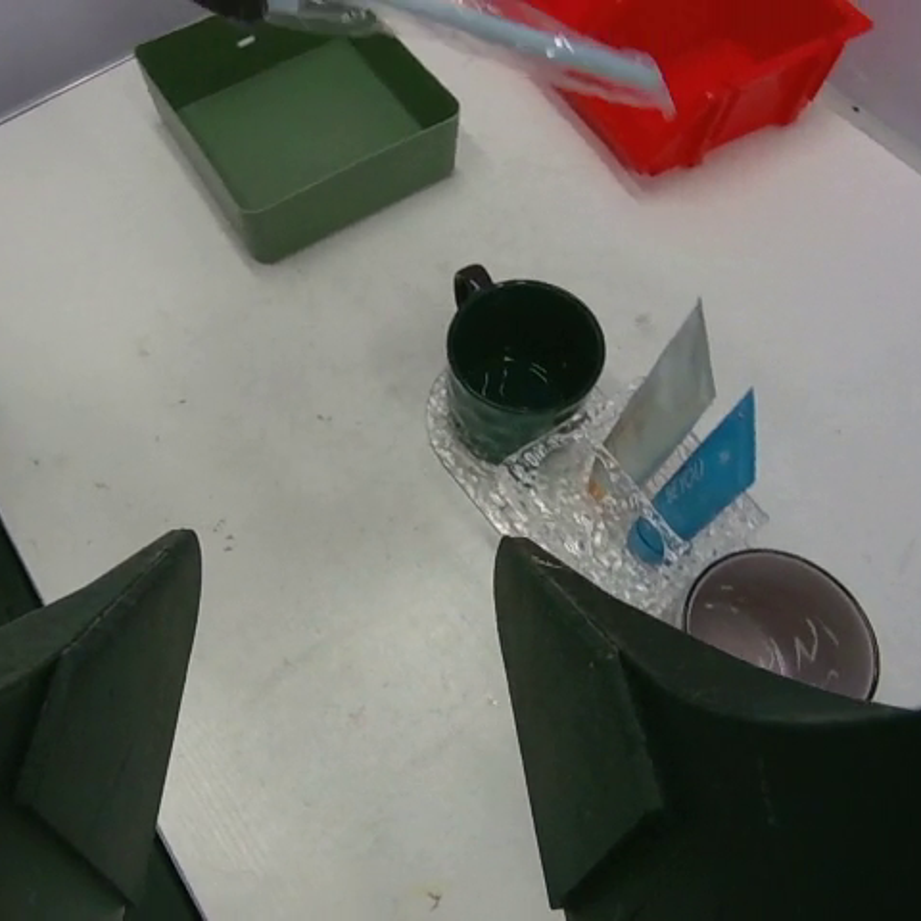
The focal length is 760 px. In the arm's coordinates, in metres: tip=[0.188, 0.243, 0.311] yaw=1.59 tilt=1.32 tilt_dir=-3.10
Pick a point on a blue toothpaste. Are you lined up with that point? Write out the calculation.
Blue toothpaste: pixel (703, 480)
Going straight down, the gripper lands at: (391, 727)
Error right in the picture ≈ 0.152 m
Error up in the picture ≈ 0.095 m
Picture right, in the arm's axes = (cos(yaw), sin(yaw)) = (cos(1.59), sin(1.59)) = (-0.019, 1.000)
Picture up, in the arm's axes = (-sin(yaw), cos(yaw)) = (-1.000, -0.019)
Move = error right · picture right + error up · picture up = 0.152 · (-0.019, 1.000) + 0.095 · (-1.000, -0.019) = (-0.098, 0.150) m
Goal = tip + move = (0.188, 0.243) + (-0.098, 0.150) = (0.090, 0.393) m
Distance to move = √((-0.098)² + 0.150²) = 0.179 m
Lined up (within 0.02 m)? 0.179 ≥ 0.02, so no
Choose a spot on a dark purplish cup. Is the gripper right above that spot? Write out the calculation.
Dark purplish cup: pixel (779, 624)
Going straight down, the gripper lands at: (391, 727)
Error right in the picture ≈ 0.212 m
Error up in the picture ≈ 0.046 m
Picture right, in the arm's axes = (cos(yaw), sin(yaw)) = (cos(1.59), sin(1.59)) = (-0.019, 1.000)
Picture up, in the arm's axes = (-sin(yaw), cos(yaw)) = (-1.000, -0.019)
Move = error right · picture right + error up · picture up = 0.212 · (-0.019, 1.000) + 0.046 · (-1.000, -0.019) = (-0.050, 0.211) m
Goal = tip + move = (0.188, 0.243) + (-0.050, 0.211) = (0.138, 0.454) m
Distance to move = √((-0.050)² + 0.211²) = 0.217 m
Lined up (within 0.02 m)? 0.217 ≥ 0.02, so no
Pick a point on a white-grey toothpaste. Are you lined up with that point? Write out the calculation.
White-grey toothpaste: pixel (662, 394)
Going straight down, the gripper lands at: (391, 727)
Error right in the picture ≈ 0.134 m
Error up in the picture ≈ 0.131 m
Picture right, in the arm's axes = (cos(yaw), sin(yaw)) = (cos(1.59), sin(1.59)) = (-0.019, 1.000)
Picture up, in the arm's axes = (-sin(yaw), cos(yaw)) = (-1.000, -0.019)
Move = error right · picture right + error up · picture up = 0.134 · (-0.019, 1.000) + 0.131 · (-1.000, -0.019) = (-0.134, 0.132) m
Goal = tip + move = (0.188, 0.243) + (-0.134, 0.132) = (0.054, 0.375) m
Distance to move = √((-0.134)² + 0.132²) = 0.188 m
Lined up (within 0.02 m)? 0.188 ≥ 0.02, so no
